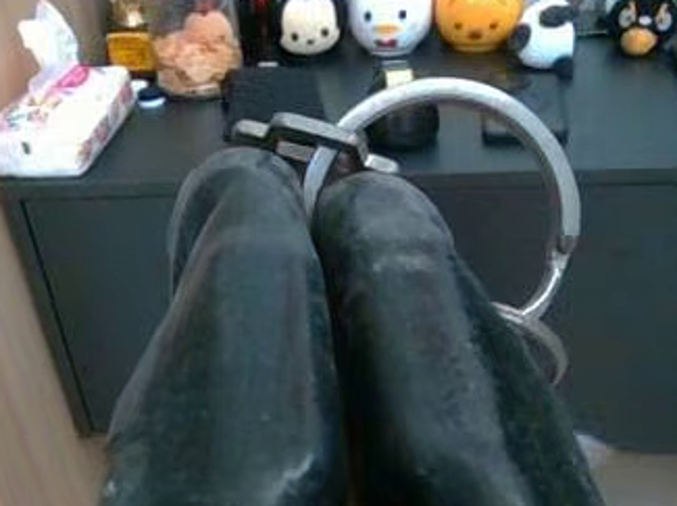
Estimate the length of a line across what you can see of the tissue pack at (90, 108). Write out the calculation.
Actual size ~ 11.1 cm
Edges: (26, 89), (126, 119)
Size in pixels = sqrt((126 - 26)**2 + (119 - 89)**2) = 104 px
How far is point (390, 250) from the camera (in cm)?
7.2
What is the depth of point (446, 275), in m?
0.070
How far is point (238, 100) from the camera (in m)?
0.863
